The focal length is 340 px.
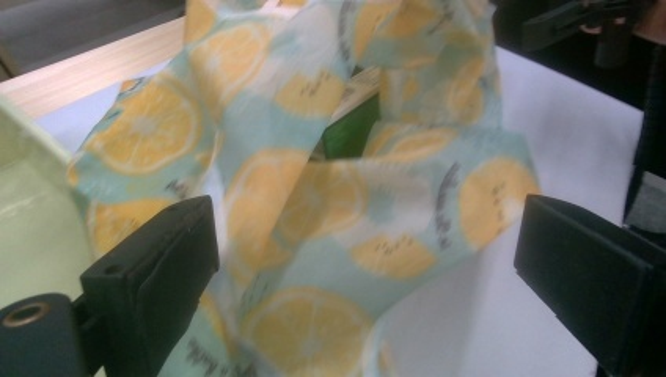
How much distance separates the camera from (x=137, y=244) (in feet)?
0.217

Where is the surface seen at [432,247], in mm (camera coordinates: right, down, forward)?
(44, 26, 147)

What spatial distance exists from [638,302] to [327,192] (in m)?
0.110

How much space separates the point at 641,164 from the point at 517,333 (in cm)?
29.8

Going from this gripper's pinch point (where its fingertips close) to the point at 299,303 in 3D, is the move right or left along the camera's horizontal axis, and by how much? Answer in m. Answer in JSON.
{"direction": "left", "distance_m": 0.024}

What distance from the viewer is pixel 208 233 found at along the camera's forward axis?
0.085 m

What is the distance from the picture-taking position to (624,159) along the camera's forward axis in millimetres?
404

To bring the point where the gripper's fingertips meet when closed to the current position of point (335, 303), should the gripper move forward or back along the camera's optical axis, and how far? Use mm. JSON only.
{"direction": "forward", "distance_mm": 31}

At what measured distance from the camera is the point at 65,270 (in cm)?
23.2

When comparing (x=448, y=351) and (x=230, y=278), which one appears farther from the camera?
(x=448, y=351)

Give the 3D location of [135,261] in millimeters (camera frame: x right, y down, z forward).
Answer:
(-35, 13, 60)

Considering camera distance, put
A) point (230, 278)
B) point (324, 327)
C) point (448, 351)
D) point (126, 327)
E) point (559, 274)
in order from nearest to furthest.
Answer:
1. point (126, 327)
2. point (559, 274)
3. point (230, 278)
4. point (324, 327)
5. point (448, 351)

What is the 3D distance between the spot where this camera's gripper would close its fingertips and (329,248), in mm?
41

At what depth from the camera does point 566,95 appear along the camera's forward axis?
473 millimetres

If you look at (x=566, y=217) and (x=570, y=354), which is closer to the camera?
(x=566, y=217)

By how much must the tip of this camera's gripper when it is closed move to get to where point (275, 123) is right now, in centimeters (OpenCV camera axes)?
(-3.1, -3.0, 0.9)

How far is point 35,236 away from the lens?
0.798 feet

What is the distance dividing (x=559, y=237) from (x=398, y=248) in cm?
7.4

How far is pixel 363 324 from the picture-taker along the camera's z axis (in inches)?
5.75

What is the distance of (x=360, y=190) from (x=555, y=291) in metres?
0.087

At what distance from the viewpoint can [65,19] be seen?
1.488 metres

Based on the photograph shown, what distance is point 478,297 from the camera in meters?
0.267

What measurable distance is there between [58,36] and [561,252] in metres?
1.906

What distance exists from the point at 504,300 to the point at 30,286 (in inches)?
13.45

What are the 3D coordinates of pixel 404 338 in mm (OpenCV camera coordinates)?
(52, 107, 240)

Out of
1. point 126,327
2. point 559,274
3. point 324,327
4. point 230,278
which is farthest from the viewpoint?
point 324,327
